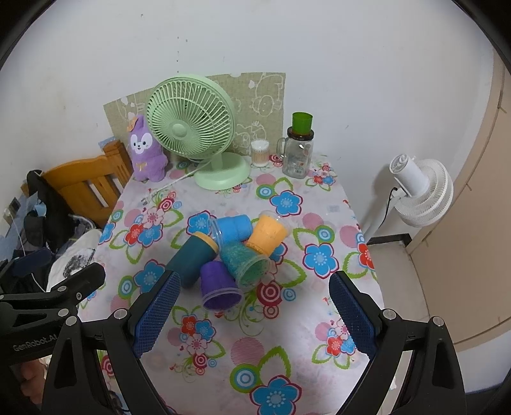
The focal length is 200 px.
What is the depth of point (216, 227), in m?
0.370
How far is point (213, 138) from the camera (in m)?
0.379
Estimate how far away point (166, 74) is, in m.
0.415
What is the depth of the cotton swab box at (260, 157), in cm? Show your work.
Actual size ~ 8.7 cm
Edge pixels: (260, 139), (260, 167)
Size in pixels = 167 - 139 = 28 px
Distance from the camera = focal length * actual size / size in pixels = 200 * 8.7 / 28 = 62.1 cm
